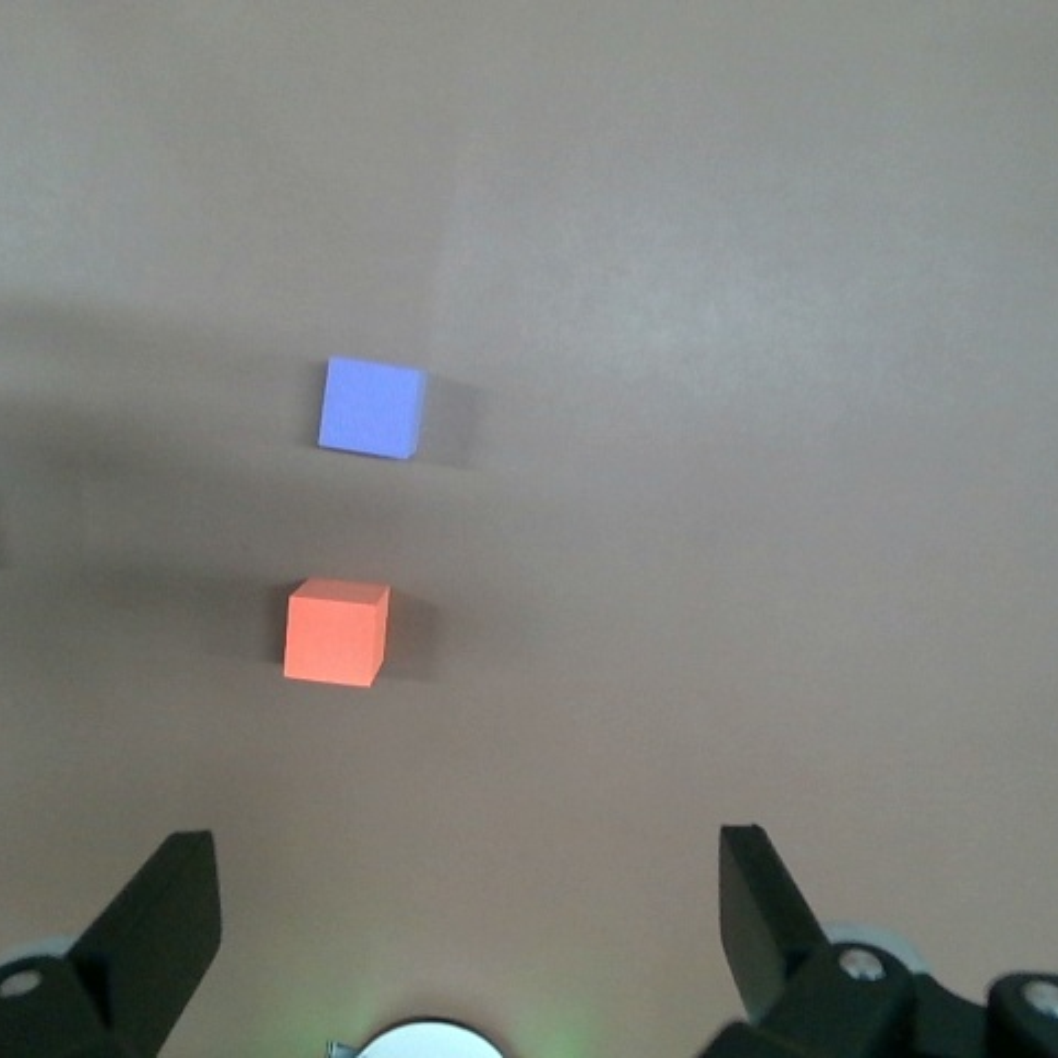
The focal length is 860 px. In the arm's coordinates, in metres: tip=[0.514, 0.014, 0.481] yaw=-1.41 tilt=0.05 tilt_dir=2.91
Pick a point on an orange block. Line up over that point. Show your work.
Orange block: at (336, 627)
Spot straight below the gripper: (518, 505)
Gap right in the picture ≈ -0.127 m
Gap up in the picture ≈ -0.077 m
Picture right, in the arm's axes = (cos(yaw), sin(yaw)) = (cos(-1.41), sin(-1.41)) = (0.160, -0.987)
Picture up, in the arm's axes = (-sin(yaw), cos(yaw)) = (0.987, 0.160)
Move = gap right · picture right + gap up · picture up = -0.127 · (0.160, -0.987) + (-0.077) · (0.987, 0.160) = (-0.096, 0.113) m
Goal = tip + move = (0.514, 0.014) + (-0.096, 0.113) = (0.418, 0.127) m
Distance to move = √((-0.096)² + 0.113²) = 0.148 m
Lined up already (within 0.02 m)? 0.148 ≥ 0.02, so no
